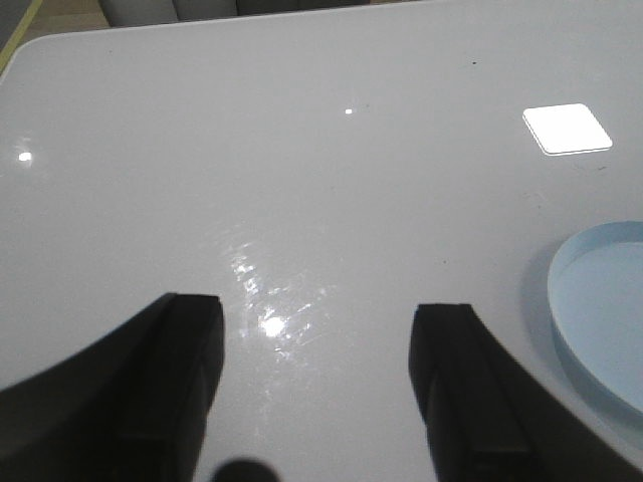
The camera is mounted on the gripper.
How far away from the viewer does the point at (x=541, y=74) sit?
622 mm

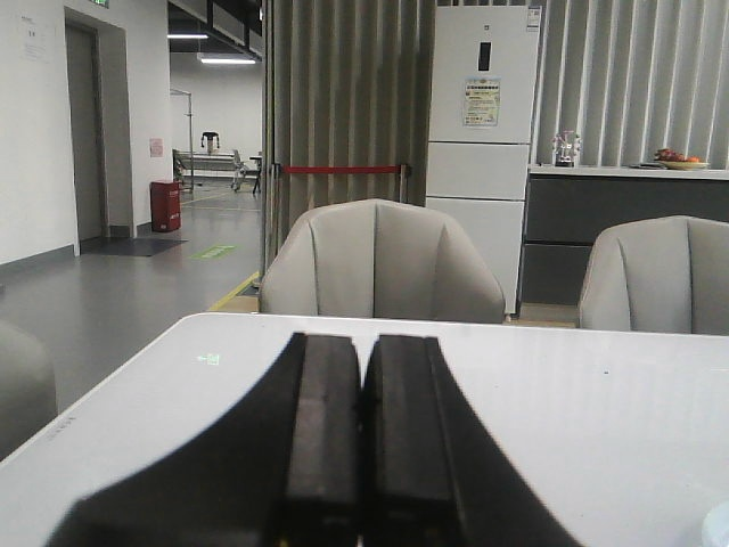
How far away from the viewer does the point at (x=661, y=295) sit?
1064 mm

